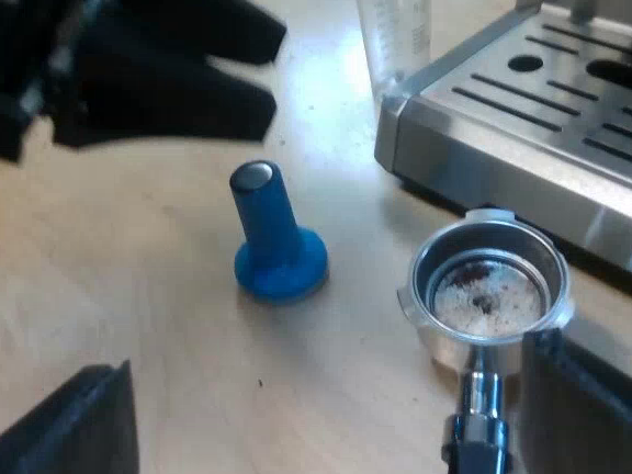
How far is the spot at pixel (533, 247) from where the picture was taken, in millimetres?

around 268 mm

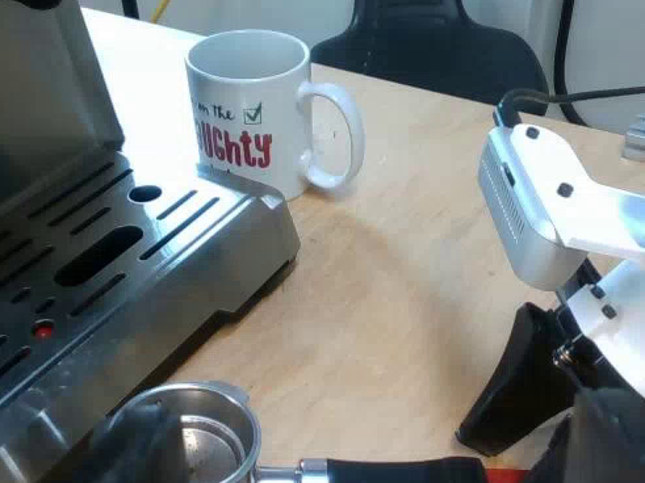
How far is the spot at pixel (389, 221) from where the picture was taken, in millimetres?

around 537 mm

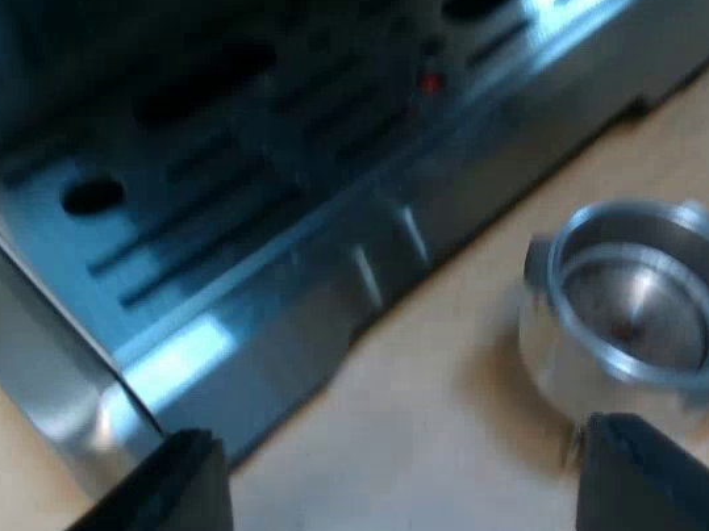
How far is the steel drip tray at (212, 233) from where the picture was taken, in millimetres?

around 237 mm

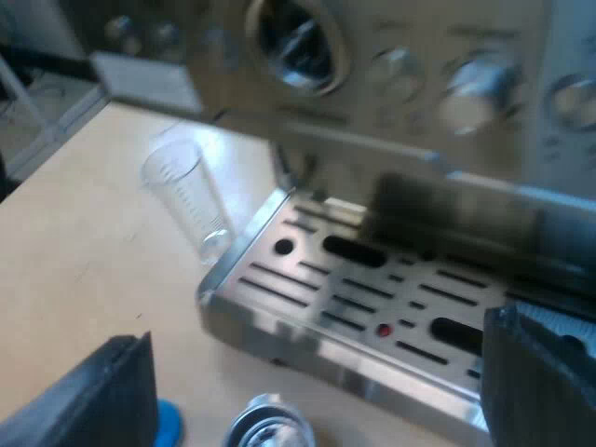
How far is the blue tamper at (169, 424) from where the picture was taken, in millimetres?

around 437 mm

